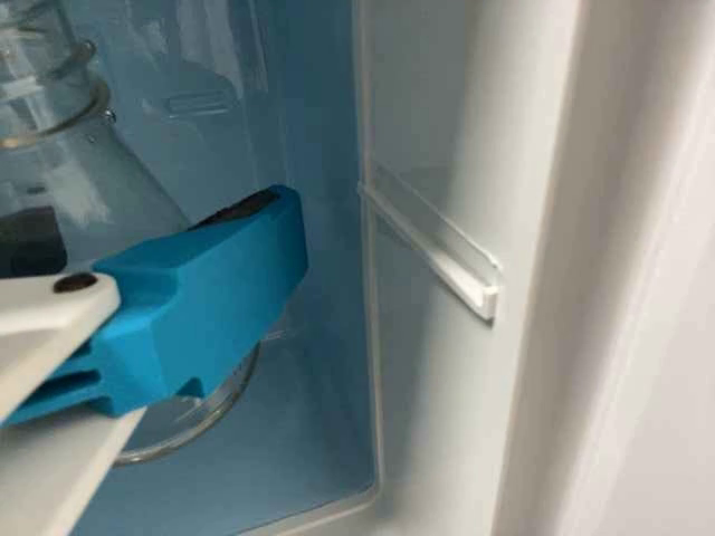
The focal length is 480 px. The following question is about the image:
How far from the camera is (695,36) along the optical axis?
6.7 centimetres

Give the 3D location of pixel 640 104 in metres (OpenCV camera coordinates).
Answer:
(0.043, -0.025, 0.074)

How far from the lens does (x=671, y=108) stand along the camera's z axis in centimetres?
7.2

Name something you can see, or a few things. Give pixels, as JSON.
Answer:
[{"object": "flask", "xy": [67, 146]}]

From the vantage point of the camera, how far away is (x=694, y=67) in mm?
69

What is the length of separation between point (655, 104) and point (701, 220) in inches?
0.79

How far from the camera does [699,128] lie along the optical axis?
0.072 metres

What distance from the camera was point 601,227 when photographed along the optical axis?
0.276 ft

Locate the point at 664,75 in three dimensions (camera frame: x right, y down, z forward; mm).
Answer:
(45, -28, 71)

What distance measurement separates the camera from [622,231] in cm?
8.3

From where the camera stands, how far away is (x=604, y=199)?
8.2 cm

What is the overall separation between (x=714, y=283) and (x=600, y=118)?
34mm

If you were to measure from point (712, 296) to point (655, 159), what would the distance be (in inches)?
1.04

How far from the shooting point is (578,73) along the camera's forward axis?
75mm

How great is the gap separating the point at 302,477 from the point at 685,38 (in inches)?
8.35
